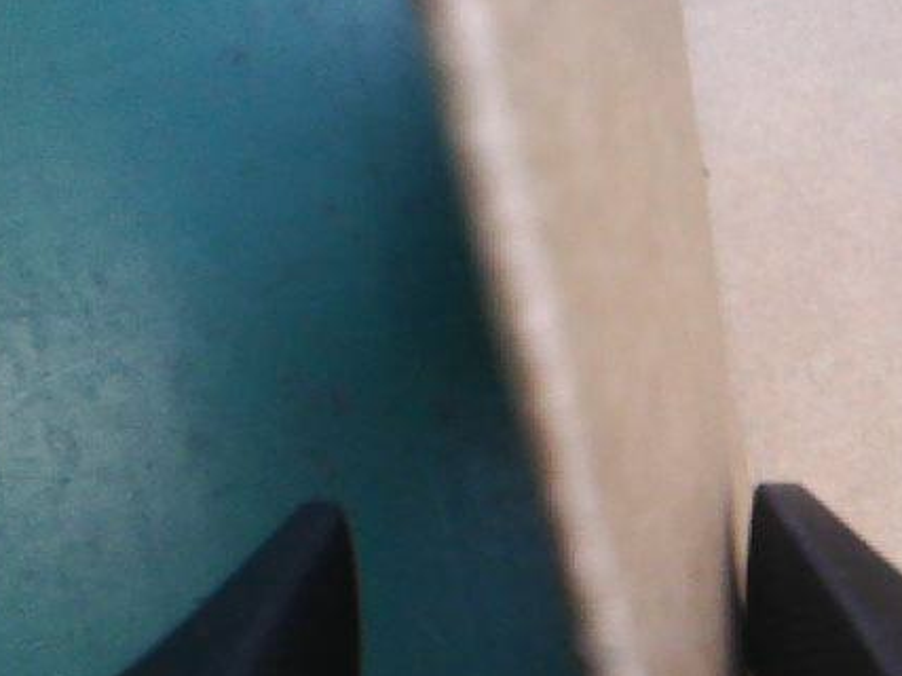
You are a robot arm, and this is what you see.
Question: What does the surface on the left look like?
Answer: It is a teal, slightly scuffed surface with a few dark specks.

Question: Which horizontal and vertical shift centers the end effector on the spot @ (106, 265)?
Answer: Left by 7.5 cm, up by 1.4 cm

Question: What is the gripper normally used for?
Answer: grasping and holding objects

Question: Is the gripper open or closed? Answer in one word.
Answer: open

